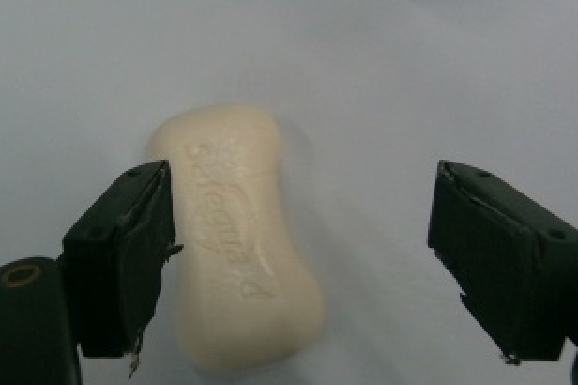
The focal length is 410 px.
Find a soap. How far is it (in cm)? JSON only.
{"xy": [244, 239], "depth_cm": 13.2}
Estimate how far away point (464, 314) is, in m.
0.155
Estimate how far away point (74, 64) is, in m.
0.186
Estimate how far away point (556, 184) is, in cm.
16.8
